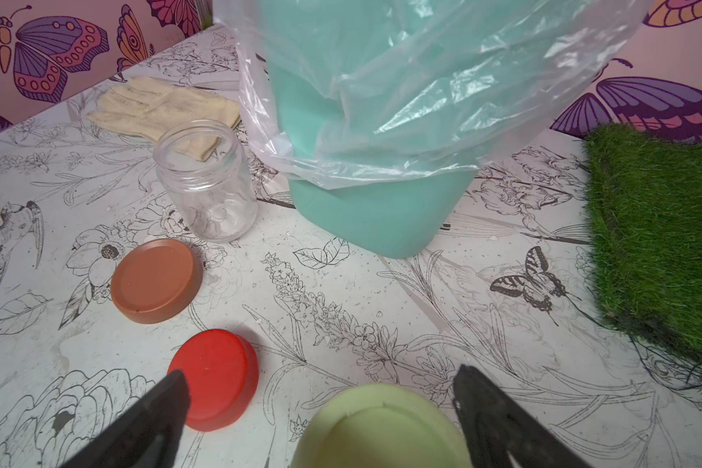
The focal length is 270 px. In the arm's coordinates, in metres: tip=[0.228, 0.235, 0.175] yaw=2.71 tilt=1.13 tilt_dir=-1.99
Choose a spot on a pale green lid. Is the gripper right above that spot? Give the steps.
Pale green lid: at (378, 433)
Spot straight below the gripper: (323, 401)
Offset right in the picture ≈ 0.023 m
Offset up in the picture ≈ -0.010 m
Picture right, in the arm's axes = (cos(yaw), sin(yaw)) = (cos(2.71), sin(2.71)) = (-0.908, 0.418)
Picture up, in the arm's axes = (-sin(yaw), cos(yaw)) = (-0.418, -0.908)
Move = offset right * picture right + offset up * picture up = 0.023 * (-0.908, 0.418) + (-0.010) * (-0.418, -0.908) = (-0.017, 0.019) m
Goal = tip + move = (0.228, 0.235) + (-0.017, 0.019) = (0.211, 0.254) m
Distance to move = sqrt((-0.017)^2 + 0.019^2) = 0.025 m
Lined up (within 0.02 m)? 0.025 >= 0.02, so no
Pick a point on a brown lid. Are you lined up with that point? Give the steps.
Brown lid: at (156, 281)
Spot straight below the gripper: (323, 401)
Offset right in the picture ≈ -0.170 m
Offset up in the picture ≈ 0.111 m
Picture right, in the arm's axes = (cos(yaw), sin(yaw)) = (cos(2.71), sin(2.71)) = (-0.908, 0.418)
Picture up, in the arm's axes = (-sin(yaw), cos(yaw)) = (-0.418, -0.908)
Move = offset right * picture right + offset up * picture up = -0.170 * (-0.908, 0.418) + 0.111 * (-0.418, -0.908) = (0.108, -0.172) m
Goal = tip + move = (0.228, 0.235) + (0.108, -0.172) = (0.336, 0.063) m
Distance to move = sqrt(0.108^2 + (-0.172)^2) = 0.203 m
Lined up (within 0.02 m)? 0.203 >= 0.02, so no
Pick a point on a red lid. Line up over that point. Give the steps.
Red lid: at (215, 378)
Spot straight below the gripper: (323, 401)
Offset right in the picture ≈ -0.087 m
Offset up in the picture ≈ 0.028 m
Picture right, in the arm's axes = (cos(yaw), sin(yaw)) = (cos(2.71), sin(2.71)) = (-0.908, 0.418)
Picture up, in the arm's axes = (-sin(yaw), cos(yaw)) = (-0.418, -0.908)
Move = offset right * picture right + offset up * picture up = -0.087 * (-0.908, 0.418) + 0.028 * (-0.418, -0.908) = (0.067, -0.062) m
Goal = tip + move = (0.228, 0.235) + (0.067, -0.062) = (0.295, 0.173) m
Distance to move = sqrt(0.067^2 + (-0.062)^2) = 0.091 m
Lined up before moving (within 0.02 m)? 0.091 >= 0.02, so no
